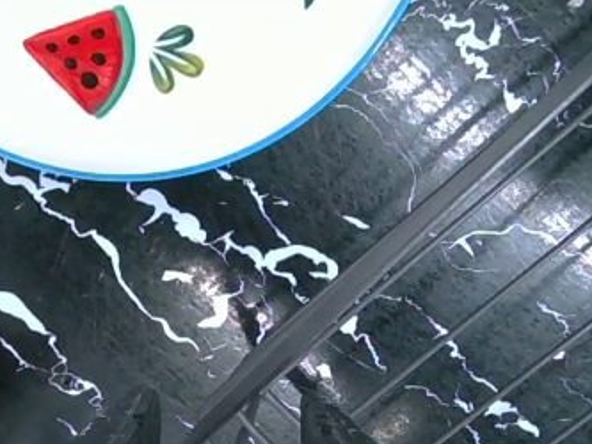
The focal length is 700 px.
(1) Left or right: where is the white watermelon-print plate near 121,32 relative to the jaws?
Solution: left
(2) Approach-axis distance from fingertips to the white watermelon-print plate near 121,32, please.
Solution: 136 mm
